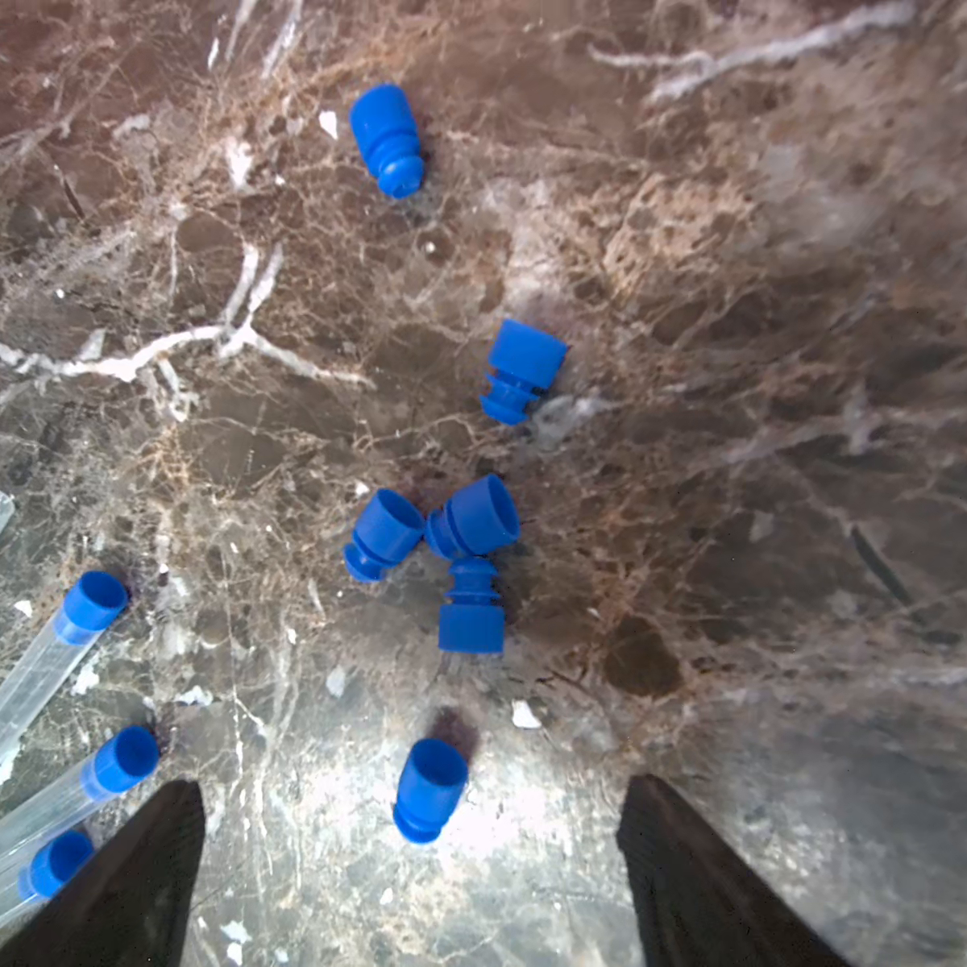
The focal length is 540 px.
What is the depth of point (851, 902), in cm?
11.0
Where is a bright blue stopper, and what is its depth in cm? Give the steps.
Location: (435, 774)
Endpoints: (399, 781), (457, 803)
Size in the image = sqrt((457 - 399)^2 + (803 - 781)^2) = 62 px
True size ≈ 1.4 cm
Distance = focal length * true size / size in the image = 540 * 1.4 / 62 = 12.2 cm
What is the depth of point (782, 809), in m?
0.114
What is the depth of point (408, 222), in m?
0.144
